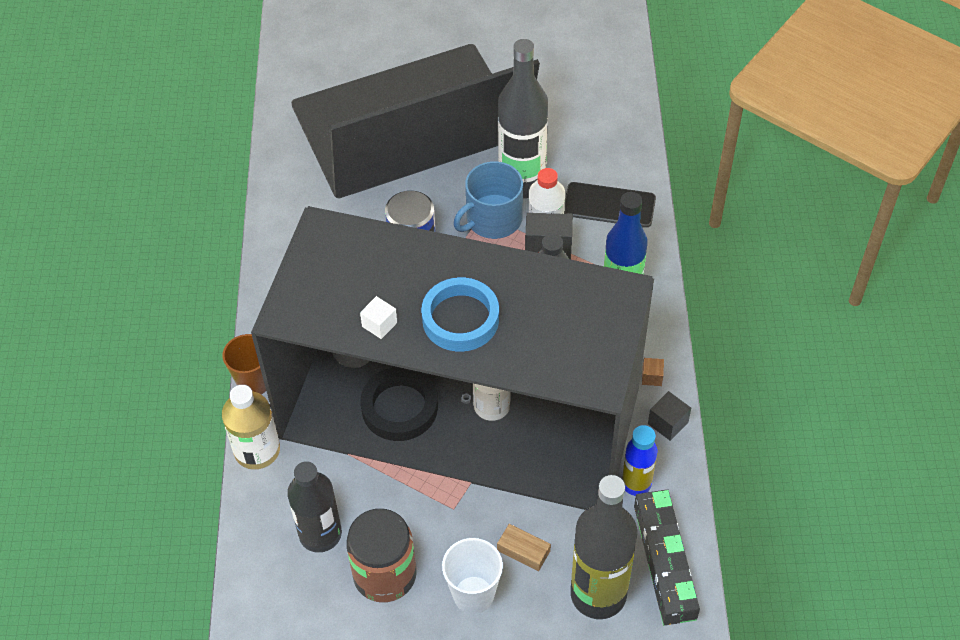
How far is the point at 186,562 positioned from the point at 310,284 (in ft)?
4.210

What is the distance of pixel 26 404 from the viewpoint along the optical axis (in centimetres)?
320.6

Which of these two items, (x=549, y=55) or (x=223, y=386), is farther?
(x=223, y=386)

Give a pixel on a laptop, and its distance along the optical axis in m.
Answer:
(404, 125), 2.198 m

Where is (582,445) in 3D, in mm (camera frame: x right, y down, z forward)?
(146, 178, 2051)

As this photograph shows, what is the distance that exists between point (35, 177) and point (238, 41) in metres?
0.655

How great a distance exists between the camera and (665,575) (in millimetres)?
1900

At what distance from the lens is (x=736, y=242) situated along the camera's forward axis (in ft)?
11.254

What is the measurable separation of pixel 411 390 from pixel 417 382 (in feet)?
0.086

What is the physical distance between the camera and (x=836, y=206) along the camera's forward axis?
3487 mm

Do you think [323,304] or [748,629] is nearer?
[323,304]

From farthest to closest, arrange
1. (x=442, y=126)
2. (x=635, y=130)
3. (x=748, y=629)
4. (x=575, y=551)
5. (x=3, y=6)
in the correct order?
(x=3, y=6), (x=748, y=629), (x=635, y=130), (x=442, y=126), (x=575, y=551)

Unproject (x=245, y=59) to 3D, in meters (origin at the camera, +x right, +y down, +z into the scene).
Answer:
(-0.618, -0.686, 3.800)

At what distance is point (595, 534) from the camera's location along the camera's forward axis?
1.741 metres

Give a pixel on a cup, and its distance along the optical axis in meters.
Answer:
(472, 574), 1.936 meters

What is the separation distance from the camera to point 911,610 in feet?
9.504

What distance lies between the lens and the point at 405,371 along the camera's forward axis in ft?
6.883

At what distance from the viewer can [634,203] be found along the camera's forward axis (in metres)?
2.010

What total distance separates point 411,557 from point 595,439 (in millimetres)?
342
